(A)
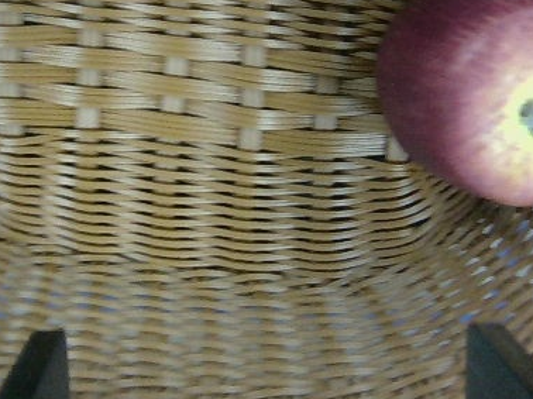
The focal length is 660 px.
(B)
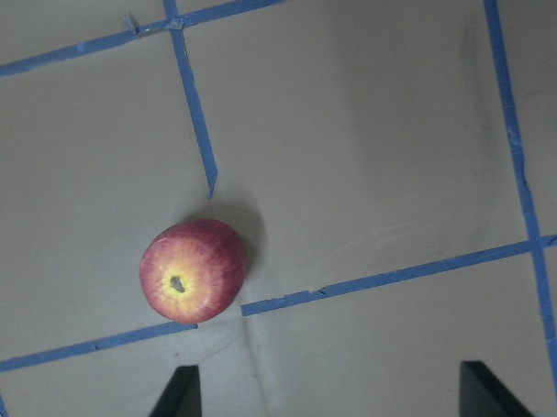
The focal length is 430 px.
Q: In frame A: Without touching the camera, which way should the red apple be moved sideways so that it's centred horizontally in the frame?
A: left
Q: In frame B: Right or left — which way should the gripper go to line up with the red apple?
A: left
